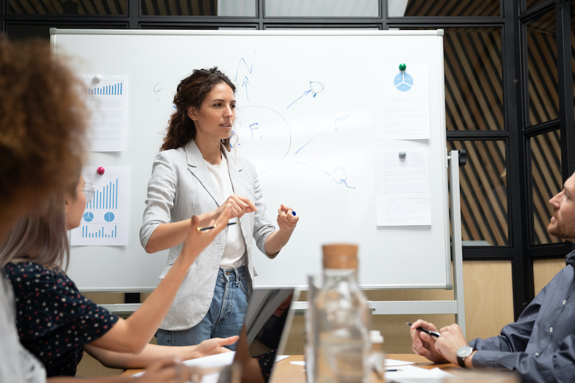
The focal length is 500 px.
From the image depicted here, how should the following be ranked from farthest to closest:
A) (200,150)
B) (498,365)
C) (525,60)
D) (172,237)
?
(525,60)
(200,150)
(172,237)
(498,365)

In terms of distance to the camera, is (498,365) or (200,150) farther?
(200,150)

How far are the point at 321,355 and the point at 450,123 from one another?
8.86 ft

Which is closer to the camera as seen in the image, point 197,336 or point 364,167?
point 197,336

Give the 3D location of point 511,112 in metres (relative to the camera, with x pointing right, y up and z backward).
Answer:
(1.37, 0.49, -3.04)

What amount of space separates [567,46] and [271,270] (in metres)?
2.08

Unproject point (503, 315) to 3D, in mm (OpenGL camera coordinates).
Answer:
(1276, -733, -2934)

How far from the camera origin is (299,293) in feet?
8.86

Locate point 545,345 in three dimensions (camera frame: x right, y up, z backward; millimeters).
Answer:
(716, -427, -1381)

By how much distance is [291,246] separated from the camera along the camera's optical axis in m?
2.50

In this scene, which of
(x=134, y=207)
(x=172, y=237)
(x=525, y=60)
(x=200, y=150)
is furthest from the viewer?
(x=525, y=60)

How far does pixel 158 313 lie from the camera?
3.50ft

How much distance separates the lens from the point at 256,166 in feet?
8.35

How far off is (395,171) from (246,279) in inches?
40.2

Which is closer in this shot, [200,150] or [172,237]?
[172,237]

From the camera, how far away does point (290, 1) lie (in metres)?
3.08

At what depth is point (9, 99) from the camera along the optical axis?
562mm

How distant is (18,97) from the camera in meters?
0.57

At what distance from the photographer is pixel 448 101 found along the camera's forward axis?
10.3 feet

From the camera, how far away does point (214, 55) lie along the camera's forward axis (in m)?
2.61

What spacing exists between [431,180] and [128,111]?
1.59 meters

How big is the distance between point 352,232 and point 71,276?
55.7 inches

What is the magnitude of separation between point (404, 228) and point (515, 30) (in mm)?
1545
